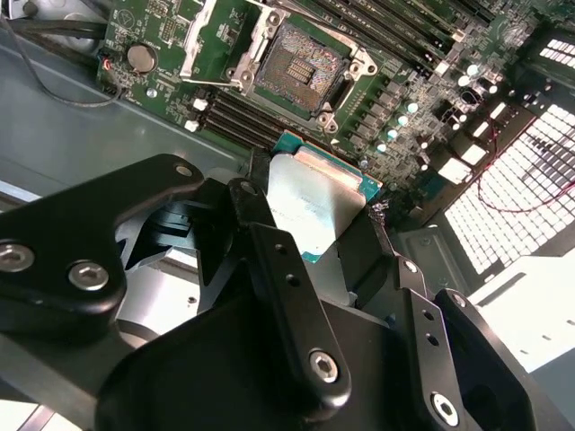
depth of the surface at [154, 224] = 105mm.
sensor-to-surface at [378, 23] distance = 256mm.
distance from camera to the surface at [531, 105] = 265mm.
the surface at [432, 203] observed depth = 322mm.
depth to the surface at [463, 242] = 275mm.
